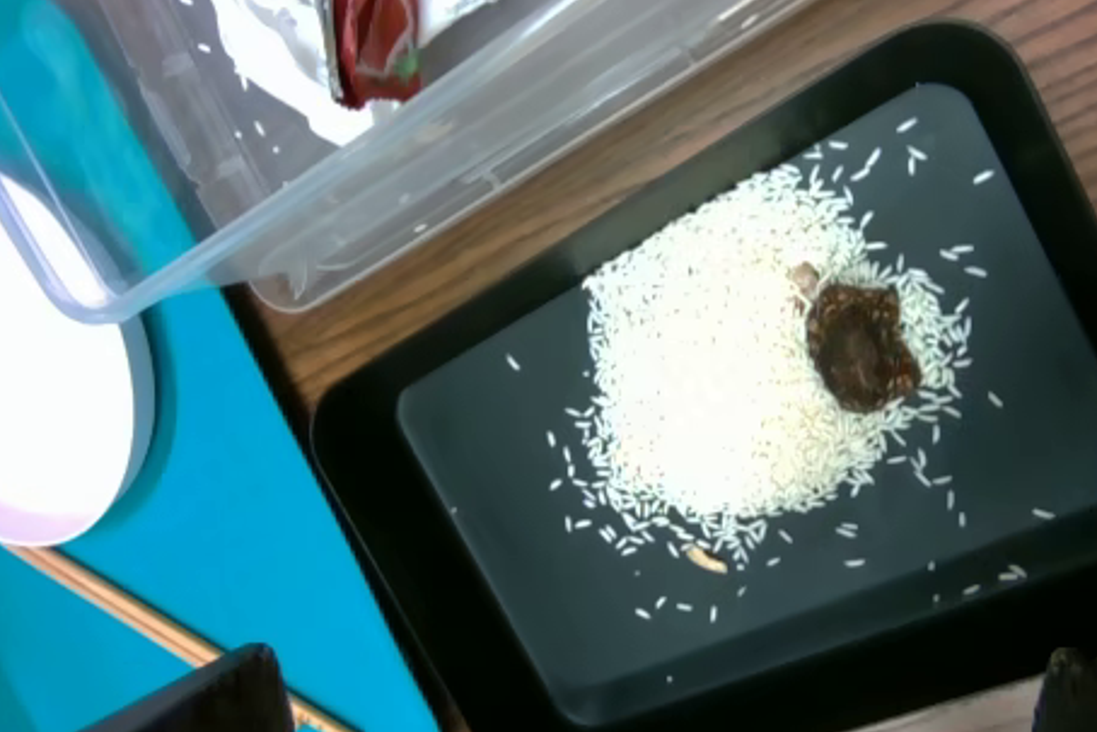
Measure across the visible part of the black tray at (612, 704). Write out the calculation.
Physical span ≈ 20.3 cm
Opposite edges: (635, 196), (886, 716)
Span in the image = √((886 - 635)² + (716 - 196)²) = 577 px
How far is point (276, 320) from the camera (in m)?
0.34
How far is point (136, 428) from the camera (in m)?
0.36
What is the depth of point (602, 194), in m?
0.28
